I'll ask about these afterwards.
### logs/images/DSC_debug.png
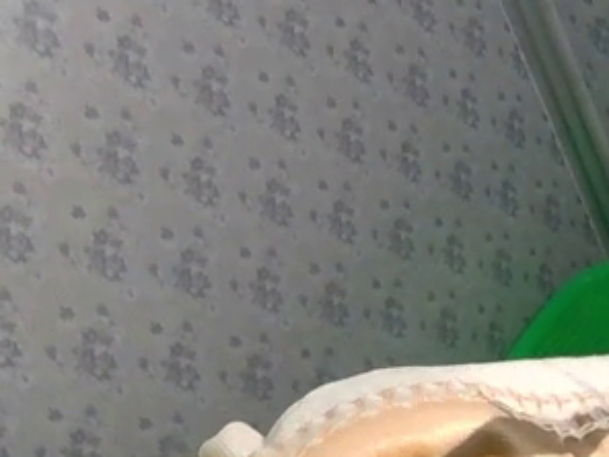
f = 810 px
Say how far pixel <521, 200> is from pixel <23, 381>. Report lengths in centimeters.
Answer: about 64.6 cm
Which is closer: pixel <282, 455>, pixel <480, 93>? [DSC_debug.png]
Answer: pixel <282, 455>
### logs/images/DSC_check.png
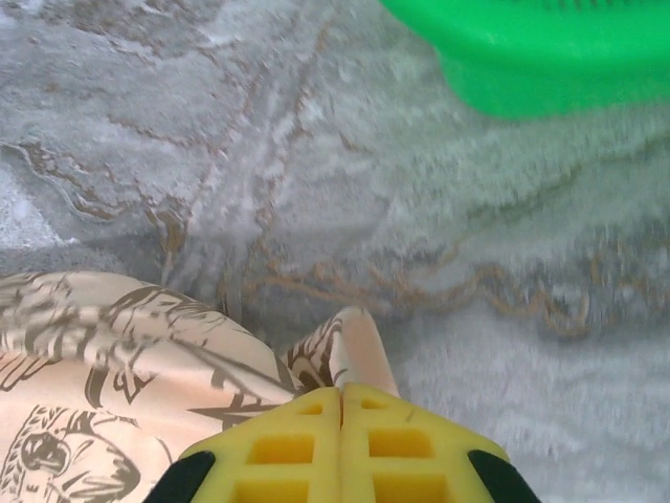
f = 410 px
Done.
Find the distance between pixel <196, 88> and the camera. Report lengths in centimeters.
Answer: about 22.0 cm
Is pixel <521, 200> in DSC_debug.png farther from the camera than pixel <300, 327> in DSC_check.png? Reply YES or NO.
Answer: YES
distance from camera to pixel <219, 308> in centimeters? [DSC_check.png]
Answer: about 19.3 cm
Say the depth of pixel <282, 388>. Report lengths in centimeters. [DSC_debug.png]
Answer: about 82.3 cm
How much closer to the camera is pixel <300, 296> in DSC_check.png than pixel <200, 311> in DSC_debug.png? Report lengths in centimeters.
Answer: 57.5 cm
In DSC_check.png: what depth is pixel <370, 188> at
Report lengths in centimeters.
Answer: about 19.2 cm
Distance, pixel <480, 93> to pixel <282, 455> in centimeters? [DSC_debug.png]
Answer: about 94.2 cm
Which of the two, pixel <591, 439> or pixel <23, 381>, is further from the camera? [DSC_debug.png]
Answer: pixel <23, 381>
